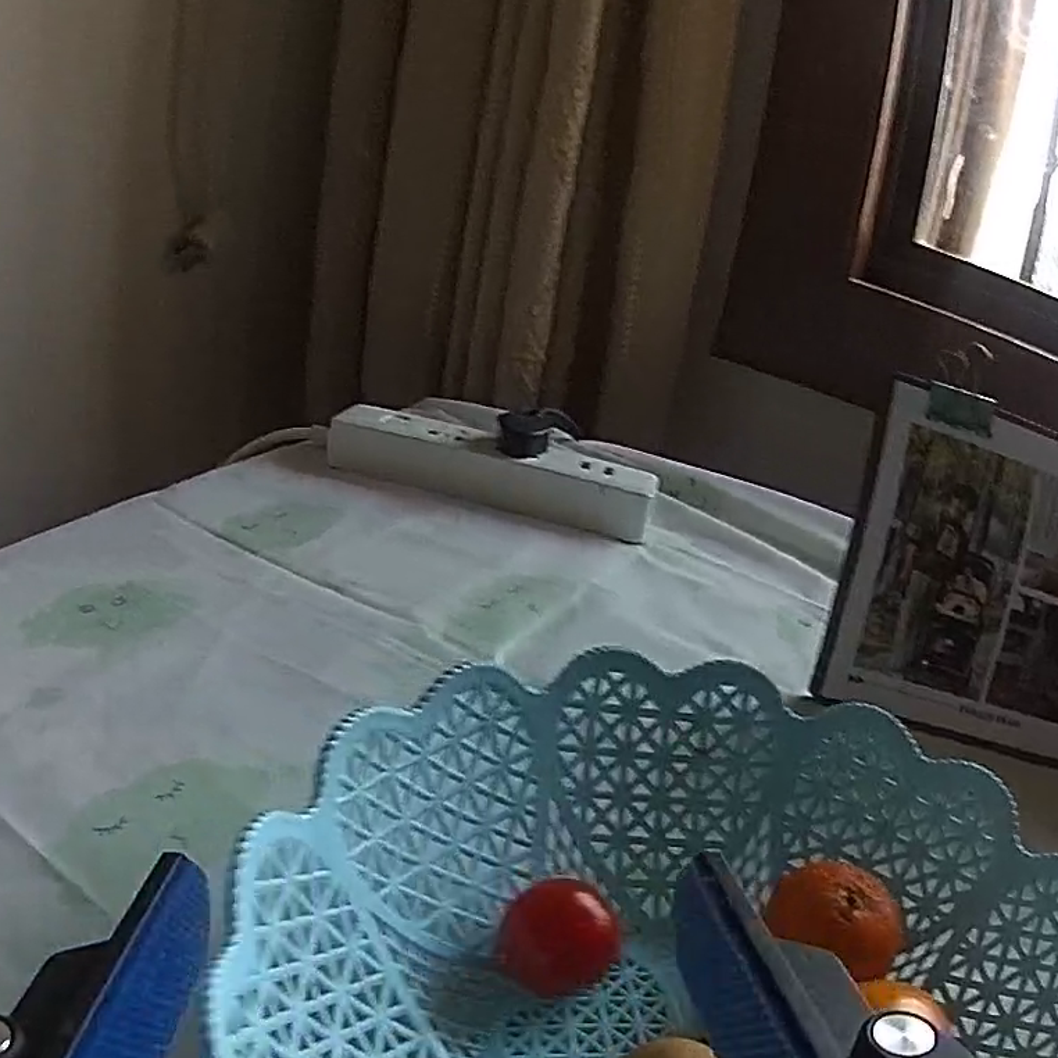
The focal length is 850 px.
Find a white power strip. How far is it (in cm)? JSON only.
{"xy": [578, 490], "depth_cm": 44.8}
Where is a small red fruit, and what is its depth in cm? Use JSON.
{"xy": [563, 929], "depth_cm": 18.2}
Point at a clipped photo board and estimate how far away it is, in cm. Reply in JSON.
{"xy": [1040, 603], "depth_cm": 30.8}
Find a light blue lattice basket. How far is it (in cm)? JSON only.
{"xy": [361, 1017], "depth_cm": 16.4}
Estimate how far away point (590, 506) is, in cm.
44.9
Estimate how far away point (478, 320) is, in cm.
71.7
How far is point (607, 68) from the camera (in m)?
0.597
